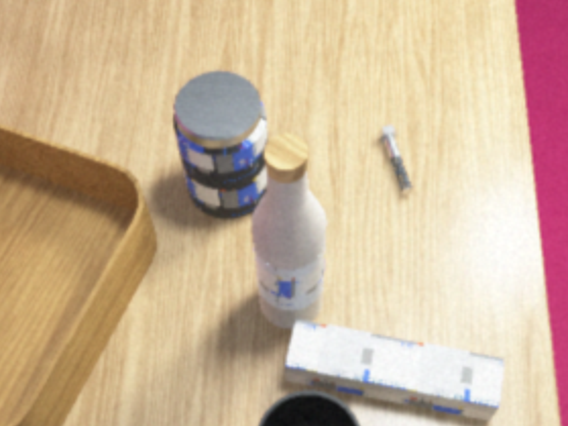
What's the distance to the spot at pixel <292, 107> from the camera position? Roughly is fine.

Looks like 876 millimeters.

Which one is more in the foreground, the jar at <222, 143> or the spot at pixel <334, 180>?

The jar at <222, 143> is closer to the camera.

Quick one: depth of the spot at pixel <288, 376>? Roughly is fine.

Roughly 696 millimeters from the viewpoint.

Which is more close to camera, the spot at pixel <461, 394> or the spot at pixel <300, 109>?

The spot at pixel <461, 394> is nearer.

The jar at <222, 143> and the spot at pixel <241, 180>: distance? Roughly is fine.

They're about 56 millimeters apart.

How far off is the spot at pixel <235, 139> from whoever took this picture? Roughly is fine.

Close to 699 millimeters.

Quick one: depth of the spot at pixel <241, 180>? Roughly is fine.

Roughly 745 millimeters from the viewpoint.

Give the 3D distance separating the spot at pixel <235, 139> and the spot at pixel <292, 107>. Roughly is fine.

They're about 191 millimeters apart.

